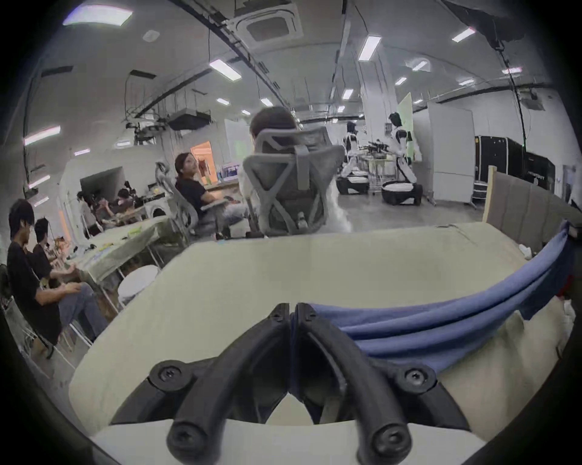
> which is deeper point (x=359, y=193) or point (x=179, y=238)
point (x=359, y=193)
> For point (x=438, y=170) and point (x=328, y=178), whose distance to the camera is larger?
point (x=438, y=170)
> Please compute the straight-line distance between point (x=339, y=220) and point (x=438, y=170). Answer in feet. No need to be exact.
7 ft
